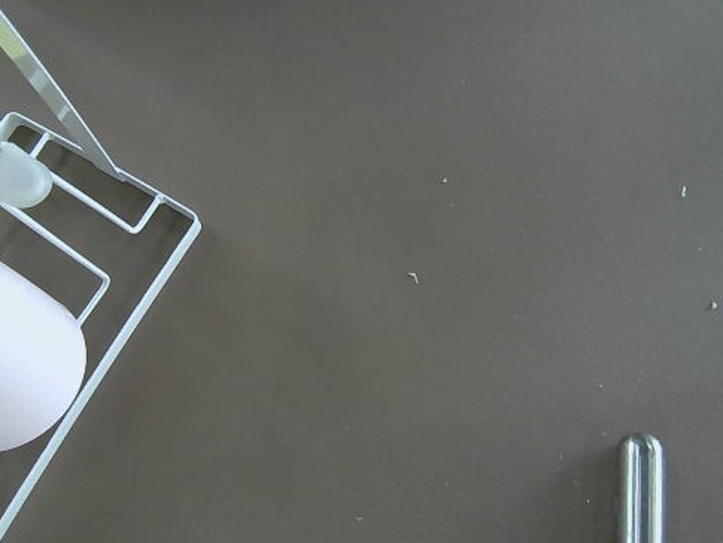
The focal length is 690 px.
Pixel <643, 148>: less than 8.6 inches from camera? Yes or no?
No.
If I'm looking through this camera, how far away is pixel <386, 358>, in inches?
16 inches.
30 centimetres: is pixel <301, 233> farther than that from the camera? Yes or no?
Yes.
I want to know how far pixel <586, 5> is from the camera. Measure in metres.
0.46 metres.
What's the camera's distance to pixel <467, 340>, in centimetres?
40 centimetres.
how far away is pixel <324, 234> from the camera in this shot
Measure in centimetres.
41 centimetres.
